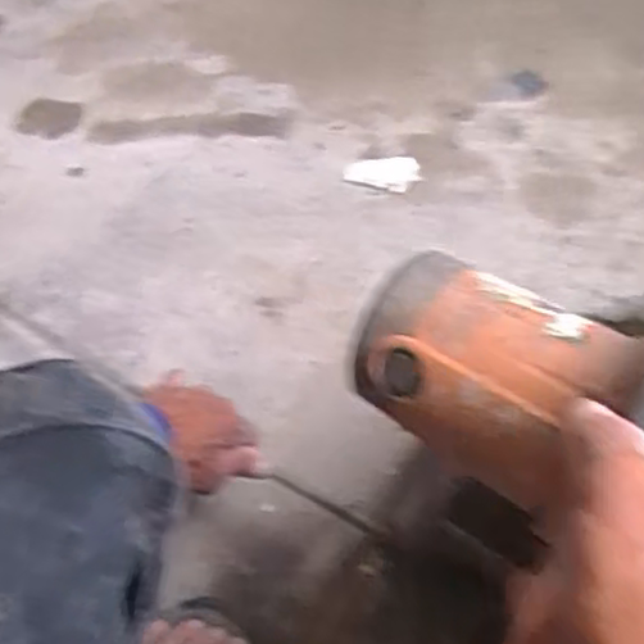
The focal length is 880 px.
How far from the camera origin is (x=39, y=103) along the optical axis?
114.7cm

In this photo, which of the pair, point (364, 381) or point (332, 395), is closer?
point (364, 381)

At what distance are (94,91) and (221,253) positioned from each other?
350mm

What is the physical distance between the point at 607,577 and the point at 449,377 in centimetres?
24.9

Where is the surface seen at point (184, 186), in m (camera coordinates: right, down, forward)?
(-0.163, -0.162, 1.039)

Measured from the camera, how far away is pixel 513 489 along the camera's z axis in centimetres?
48.1

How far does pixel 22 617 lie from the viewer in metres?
0.33

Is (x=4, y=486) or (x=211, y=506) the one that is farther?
(x=211, y=506)

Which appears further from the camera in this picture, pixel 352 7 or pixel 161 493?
pixel 352 7

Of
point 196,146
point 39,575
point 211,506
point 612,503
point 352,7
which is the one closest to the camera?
point 612,503

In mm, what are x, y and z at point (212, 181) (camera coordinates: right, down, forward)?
(-131, -170, 1047)

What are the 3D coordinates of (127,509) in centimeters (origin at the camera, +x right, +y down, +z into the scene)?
(-7.3, 6.9, 34.9)

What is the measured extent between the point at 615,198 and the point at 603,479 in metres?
0.80

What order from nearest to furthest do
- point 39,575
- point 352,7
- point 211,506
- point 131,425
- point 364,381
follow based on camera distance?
point 39,575 → point 131,425 → point 364,381 → point 211,506 → point 352,7

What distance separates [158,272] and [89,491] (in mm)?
660

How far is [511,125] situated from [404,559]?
58.1cm

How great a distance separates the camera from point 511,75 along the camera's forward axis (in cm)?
111.6

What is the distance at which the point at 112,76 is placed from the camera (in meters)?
1.18

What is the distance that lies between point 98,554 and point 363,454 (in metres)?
0.53

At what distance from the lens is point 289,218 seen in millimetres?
1011

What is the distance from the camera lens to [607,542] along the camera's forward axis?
232 millimetres

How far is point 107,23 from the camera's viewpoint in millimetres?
1231

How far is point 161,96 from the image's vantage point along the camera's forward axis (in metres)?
1.15
